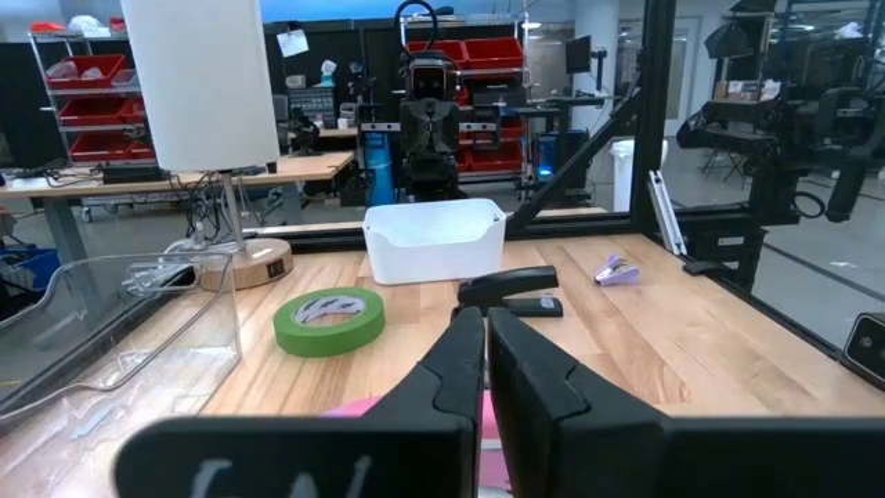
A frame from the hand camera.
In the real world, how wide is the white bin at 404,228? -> 18.5 centimeters.
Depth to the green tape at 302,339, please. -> 45.1 centimeters.
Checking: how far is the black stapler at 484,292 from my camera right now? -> 52.2 centimeters.
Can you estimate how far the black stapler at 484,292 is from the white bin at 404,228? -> 23.0 centimeters.
